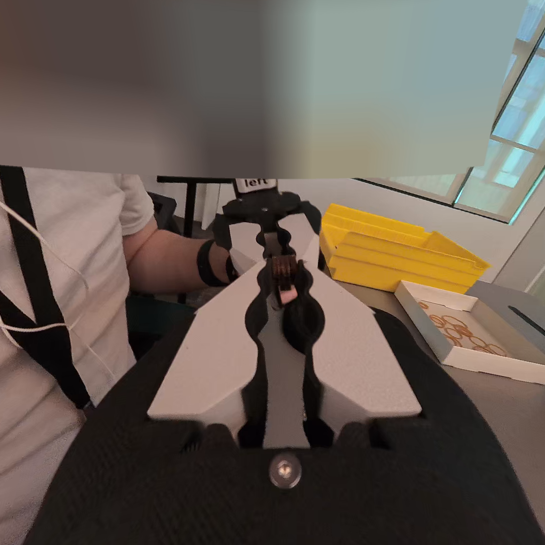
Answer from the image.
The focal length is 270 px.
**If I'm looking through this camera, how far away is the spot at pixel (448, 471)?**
4.9 centimeters

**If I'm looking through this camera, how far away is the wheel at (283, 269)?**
14.2 centimeters

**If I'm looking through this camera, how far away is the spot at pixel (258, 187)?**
27.7 centimeters

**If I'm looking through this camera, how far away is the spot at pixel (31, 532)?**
4.7 centimeters

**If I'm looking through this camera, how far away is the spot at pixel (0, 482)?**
16.2 centimeters

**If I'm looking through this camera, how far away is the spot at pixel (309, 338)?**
31.0 centimeters

